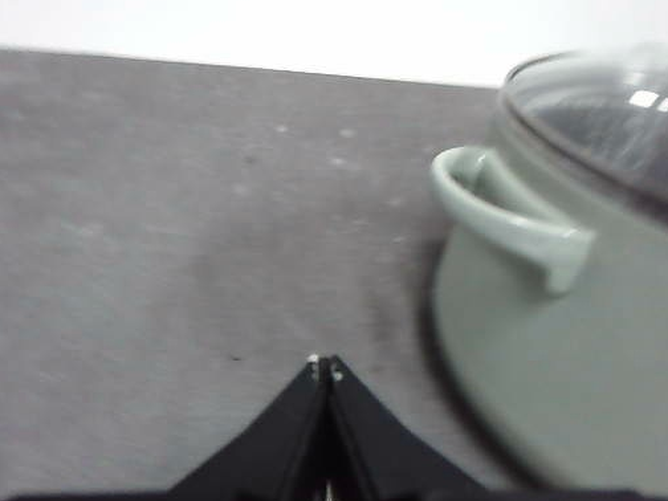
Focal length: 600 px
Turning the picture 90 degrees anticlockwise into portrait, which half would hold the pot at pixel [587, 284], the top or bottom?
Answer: top
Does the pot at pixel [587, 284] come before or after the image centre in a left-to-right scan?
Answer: after
